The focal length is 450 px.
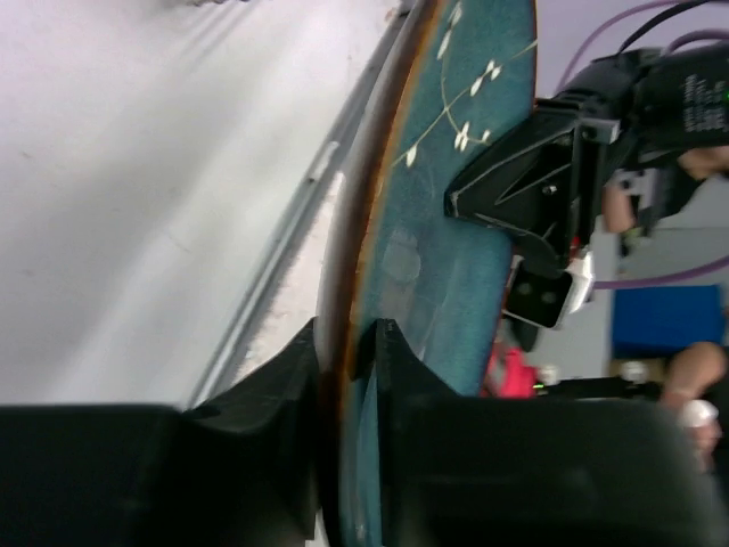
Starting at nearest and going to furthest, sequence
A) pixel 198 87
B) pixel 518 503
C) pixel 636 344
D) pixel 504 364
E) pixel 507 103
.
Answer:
pixel 518 503 < pixel 507 103 < pixel 198 87 < pixel 504 364 < pixel 636 344

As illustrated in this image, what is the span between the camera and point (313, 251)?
540 millimetres

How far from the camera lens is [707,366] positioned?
96.2 centimetres

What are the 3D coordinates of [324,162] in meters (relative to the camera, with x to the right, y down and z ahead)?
(-0.055, -0.148, 0.564)

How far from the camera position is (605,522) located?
0.029 meters

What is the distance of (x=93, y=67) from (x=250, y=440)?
15.09 inches

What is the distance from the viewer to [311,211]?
1.771ft

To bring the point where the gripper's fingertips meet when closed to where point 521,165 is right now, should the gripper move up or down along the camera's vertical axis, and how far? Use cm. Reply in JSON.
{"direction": "up", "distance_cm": 7.1}

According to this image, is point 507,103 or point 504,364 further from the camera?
point 504,364

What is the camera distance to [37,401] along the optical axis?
0.302 metres

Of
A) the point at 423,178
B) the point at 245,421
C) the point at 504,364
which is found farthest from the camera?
the point at 504,364

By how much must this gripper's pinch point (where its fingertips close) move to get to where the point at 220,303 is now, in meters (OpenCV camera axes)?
(-0.137, 0.007, 0.282)

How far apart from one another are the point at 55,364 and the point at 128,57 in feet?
0.792

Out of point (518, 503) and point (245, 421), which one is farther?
point (245, 421)

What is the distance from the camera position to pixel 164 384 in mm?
383

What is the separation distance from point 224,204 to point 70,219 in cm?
14.2

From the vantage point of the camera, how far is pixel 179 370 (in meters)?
0.395

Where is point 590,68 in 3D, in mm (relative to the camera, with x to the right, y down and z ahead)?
(147, -139, 291)

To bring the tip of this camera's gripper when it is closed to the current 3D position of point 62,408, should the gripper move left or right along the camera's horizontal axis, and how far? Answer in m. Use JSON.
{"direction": "left", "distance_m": 0.018}

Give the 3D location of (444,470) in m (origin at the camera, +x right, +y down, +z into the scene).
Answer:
(0.005, 0.013, 0.031)

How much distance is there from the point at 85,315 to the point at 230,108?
0.772 ft

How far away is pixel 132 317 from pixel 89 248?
0.063 m

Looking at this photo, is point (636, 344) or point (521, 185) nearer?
point (521, 185)

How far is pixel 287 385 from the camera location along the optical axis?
0.292 ft

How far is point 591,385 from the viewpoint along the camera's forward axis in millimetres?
1103

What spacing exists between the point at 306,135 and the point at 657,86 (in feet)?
1.222

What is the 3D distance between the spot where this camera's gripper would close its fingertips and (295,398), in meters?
0.069
